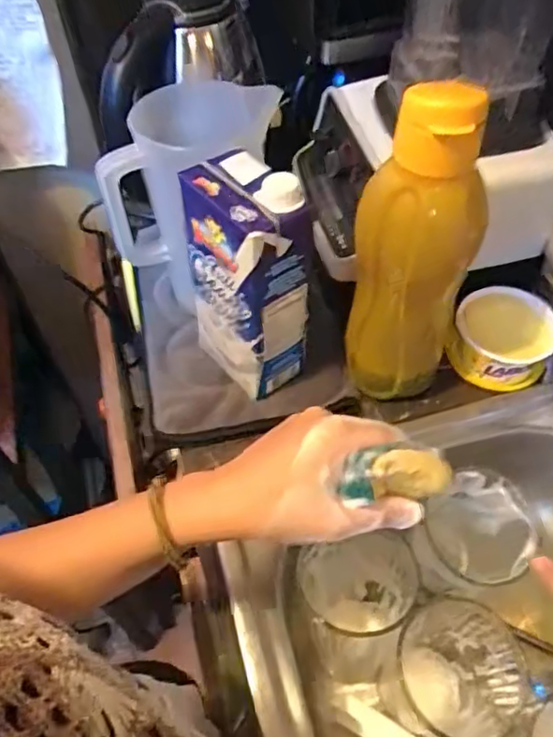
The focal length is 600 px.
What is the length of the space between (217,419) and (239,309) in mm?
116

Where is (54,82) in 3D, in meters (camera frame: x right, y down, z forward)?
(-0.249, -0.321, 0.654)

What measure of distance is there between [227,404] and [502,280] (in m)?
0.28

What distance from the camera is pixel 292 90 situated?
2.143 ft

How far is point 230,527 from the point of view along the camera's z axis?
1.124 ft

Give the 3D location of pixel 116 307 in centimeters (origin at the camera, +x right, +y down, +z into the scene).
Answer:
(-22.4, -8.7, 83.9)

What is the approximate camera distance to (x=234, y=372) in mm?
533

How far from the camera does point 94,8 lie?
764 millimetres

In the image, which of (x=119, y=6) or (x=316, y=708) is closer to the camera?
(x=316, y=708)

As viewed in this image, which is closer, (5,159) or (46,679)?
(46,679)

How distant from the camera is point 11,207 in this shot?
758mm

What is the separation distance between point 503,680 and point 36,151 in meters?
0.73

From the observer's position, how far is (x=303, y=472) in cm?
34.4

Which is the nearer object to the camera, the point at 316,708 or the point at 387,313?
the point at 387,313

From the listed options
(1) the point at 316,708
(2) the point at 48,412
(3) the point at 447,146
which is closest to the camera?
(3) the point at 447,146

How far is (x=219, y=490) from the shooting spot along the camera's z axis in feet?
1.15

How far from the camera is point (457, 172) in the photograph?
1.183ft

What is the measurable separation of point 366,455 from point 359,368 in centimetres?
18.2

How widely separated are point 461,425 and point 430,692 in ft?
0.72

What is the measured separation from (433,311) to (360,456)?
0.511 ft

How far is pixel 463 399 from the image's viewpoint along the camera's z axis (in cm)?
54.5

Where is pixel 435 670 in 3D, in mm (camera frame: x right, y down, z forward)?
(132, 248, 513)

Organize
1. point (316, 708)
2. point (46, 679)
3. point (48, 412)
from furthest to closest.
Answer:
point (48, 412) > point (316, 708) > point (46, 679)
